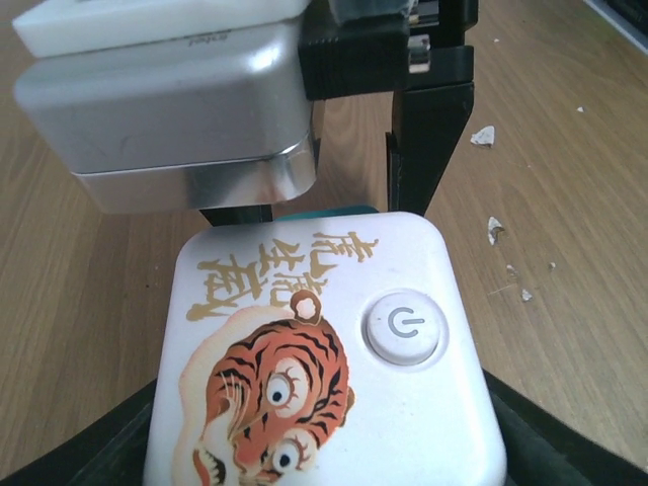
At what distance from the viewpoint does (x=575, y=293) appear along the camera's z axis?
0.536ft

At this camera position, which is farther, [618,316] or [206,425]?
[618,316]

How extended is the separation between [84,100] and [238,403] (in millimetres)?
49

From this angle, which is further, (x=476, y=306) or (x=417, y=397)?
(x=476, y=306)

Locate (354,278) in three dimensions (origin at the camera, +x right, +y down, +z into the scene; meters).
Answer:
(0.006, 0.006, 0.076)

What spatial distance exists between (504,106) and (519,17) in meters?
0.105

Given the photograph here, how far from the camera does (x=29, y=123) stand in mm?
277

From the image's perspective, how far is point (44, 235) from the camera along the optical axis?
21.5 cm

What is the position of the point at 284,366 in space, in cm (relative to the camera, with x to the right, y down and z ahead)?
(-0.6, 2.0, 6.6)

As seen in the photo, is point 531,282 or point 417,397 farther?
point 531,282

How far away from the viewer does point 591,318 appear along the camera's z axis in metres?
0.157

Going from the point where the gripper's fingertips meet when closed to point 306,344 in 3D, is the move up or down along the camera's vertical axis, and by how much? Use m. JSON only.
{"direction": "up", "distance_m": 0.018}

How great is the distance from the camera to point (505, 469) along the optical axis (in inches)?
2.38

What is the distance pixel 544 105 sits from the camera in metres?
0.230

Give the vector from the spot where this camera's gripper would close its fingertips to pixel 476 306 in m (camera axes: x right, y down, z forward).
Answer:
(0.063, -0.010, 0.070)

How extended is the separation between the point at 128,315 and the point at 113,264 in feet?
0.107

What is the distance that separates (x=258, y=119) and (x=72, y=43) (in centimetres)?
2.5

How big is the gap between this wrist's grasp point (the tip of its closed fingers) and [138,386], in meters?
0.104

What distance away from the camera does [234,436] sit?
0.061 meters

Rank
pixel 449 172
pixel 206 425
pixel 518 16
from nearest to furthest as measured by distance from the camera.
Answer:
pixel 206 425 < pixel 449 172 < pixel 518 16

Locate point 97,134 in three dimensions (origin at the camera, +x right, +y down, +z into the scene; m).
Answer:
(-0.032, -0.016, 0.056)

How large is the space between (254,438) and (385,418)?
20 mm

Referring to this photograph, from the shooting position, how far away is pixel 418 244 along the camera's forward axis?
0.265 ft

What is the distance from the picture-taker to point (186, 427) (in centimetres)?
6.2

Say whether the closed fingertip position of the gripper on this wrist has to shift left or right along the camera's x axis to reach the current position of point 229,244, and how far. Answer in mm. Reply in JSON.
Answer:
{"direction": "left", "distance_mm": 20}

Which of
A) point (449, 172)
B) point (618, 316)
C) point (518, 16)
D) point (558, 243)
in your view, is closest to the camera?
point (618, 316)

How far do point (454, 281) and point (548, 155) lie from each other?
0.168 meters
